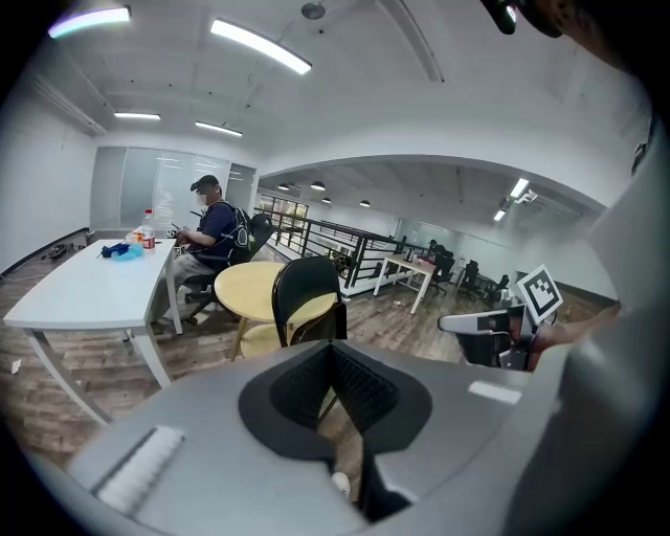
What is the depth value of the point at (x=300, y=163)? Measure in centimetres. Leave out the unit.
321.4
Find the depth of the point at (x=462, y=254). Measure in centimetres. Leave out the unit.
468.0
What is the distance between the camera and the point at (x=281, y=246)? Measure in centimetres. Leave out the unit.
405.5
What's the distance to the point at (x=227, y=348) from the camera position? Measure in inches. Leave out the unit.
40.2
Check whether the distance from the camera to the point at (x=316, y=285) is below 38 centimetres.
no
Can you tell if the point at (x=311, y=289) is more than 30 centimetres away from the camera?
yes
